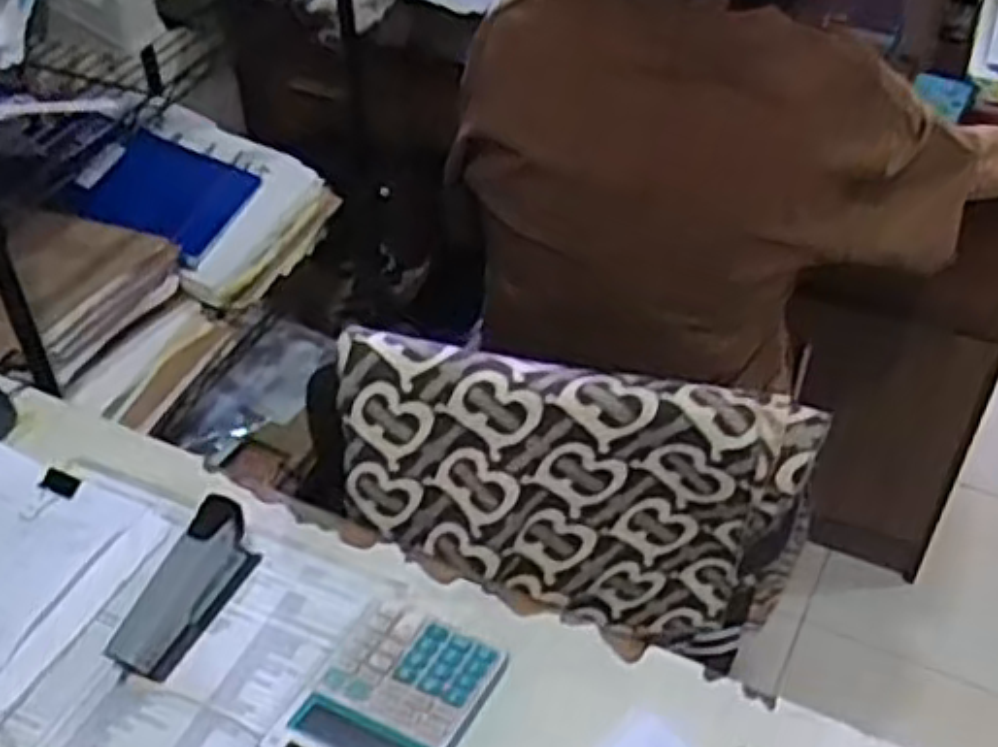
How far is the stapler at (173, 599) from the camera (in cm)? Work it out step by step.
Edges: (241, 505), (126, 672)
Physical span ≈ 13.9 cm
Span in pixels = √((241 - 126)² + (672 - 505)²) = 203 px
Focal length ≈ 1140 px
Depth = focal length · physical span / span in pixels = 1140 · 13.9 / 203 = 78.1 cm
